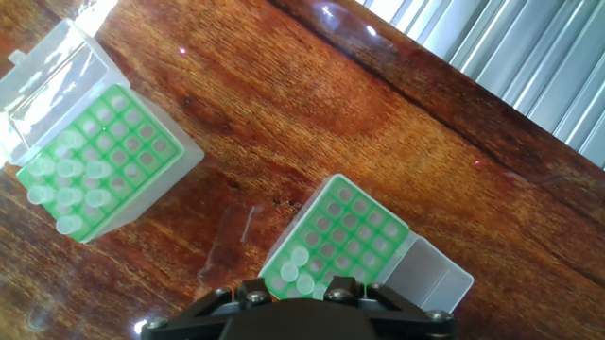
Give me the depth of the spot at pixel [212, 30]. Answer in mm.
517 mm
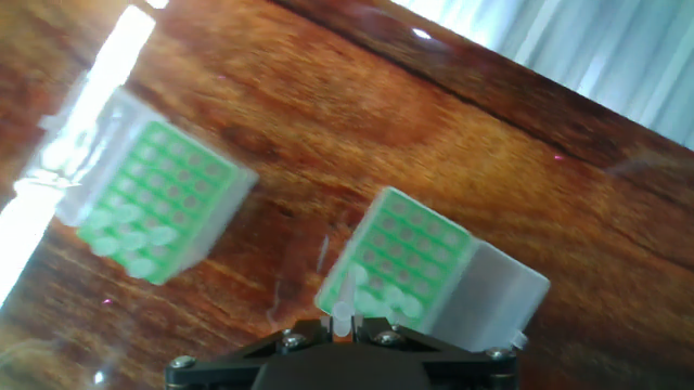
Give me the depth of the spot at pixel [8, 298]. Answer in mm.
549 mm
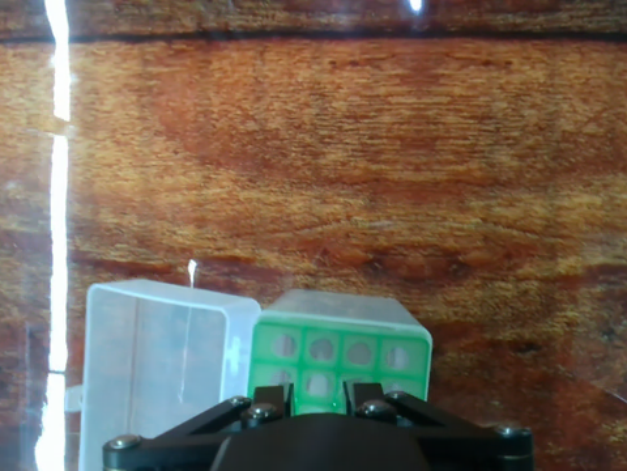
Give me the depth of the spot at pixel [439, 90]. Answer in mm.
399 mm
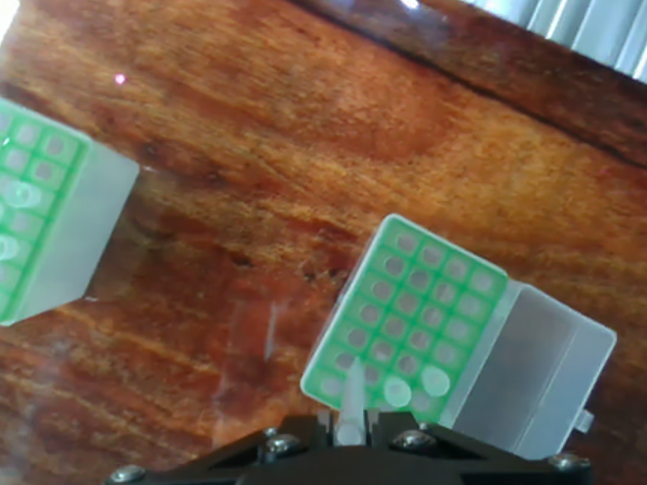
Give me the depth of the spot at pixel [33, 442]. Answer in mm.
552 mm
